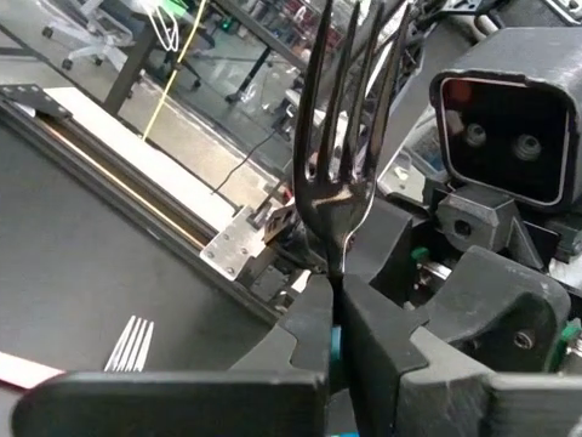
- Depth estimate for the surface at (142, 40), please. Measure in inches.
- Around 74.6 inches
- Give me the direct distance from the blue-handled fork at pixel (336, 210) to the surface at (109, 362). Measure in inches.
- Around 10.7 inches
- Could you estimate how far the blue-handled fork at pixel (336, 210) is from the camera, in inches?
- Around 4.1 inches
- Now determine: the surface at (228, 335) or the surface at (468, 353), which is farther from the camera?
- The surface at (228, 335)
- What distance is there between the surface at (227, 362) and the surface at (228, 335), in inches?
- Around 1.3 inches
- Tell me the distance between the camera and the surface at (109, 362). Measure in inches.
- Around 11.8 inches
